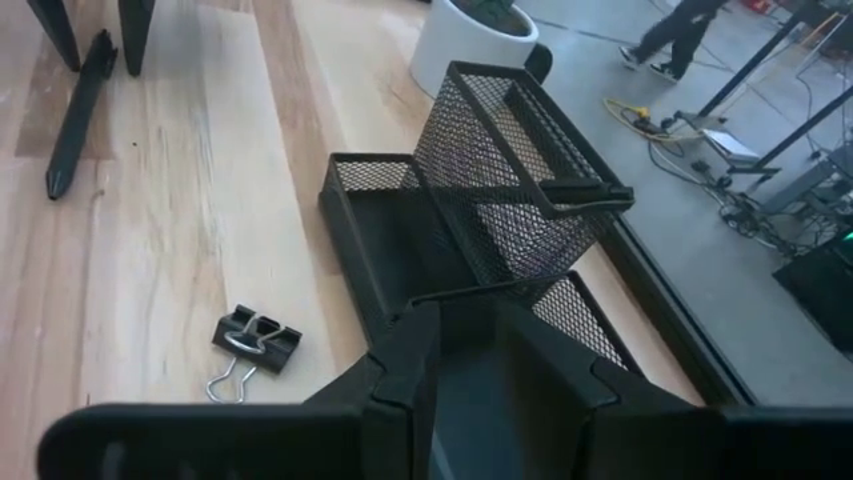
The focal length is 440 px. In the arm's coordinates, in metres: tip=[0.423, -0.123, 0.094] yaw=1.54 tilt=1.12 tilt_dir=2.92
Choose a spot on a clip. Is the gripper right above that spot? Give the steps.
Clip: pixel (249, 346)
Spot straight below the gripper: (354, 440)
Gap right in the picture ≈ -0.052 m
Gap up in the picture ≈ 0.029 m
Picture right, in the arm's axes = (cos(yaw), sin(yaw)) = (cos(1.54), sin(1.54)) = (0.031, 1.000)
Picture up, in the arm's axes = (-sin(yaw), cos(yaw)) = (-1.000, 0.031)
Move = gap right × picture right + gap up × picture up = -0.052 × (0.031, 1.000) + 0.029 × (-1.000, 0.031) = (-0.031, -0.051) m
Goal = tip + move = (0.423, -0.123) + (-0.031, -0.051) = (0.392, -0.174) m
Distance to move = √((-0.031)² + (-0.051)²) = 0.060 m
Lined up (within 0.02 m)? 0.060 ≥ 0.02, so no
